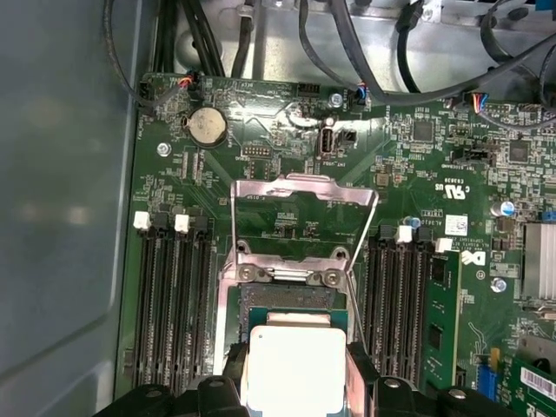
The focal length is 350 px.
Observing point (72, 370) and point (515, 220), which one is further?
point (515, 220)

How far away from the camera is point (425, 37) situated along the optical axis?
0.214 m

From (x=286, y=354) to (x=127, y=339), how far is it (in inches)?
3.67

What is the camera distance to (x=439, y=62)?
0.700ft

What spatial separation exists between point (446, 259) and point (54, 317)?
176 millimetres

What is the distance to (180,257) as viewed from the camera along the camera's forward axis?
0.187 meters

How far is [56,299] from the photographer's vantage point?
13.1 centimetres

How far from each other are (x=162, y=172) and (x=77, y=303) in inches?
3.11

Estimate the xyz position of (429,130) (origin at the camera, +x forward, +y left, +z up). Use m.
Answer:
(0.198, -0.088, 0.047)

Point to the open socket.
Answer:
(283, 302)

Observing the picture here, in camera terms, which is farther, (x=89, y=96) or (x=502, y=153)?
(x=502, y=153)

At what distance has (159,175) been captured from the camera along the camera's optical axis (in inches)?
7.52

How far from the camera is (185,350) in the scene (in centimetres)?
18.6

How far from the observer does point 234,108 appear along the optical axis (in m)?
0.194

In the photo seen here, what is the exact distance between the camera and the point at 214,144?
0.622 ft

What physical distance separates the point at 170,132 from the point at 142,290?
0.088m

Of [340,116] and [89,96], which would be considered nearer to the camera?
[89,96]

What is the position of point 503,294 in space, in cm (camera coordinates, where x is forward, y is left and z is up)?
(19.6, -13.1, -4.8)
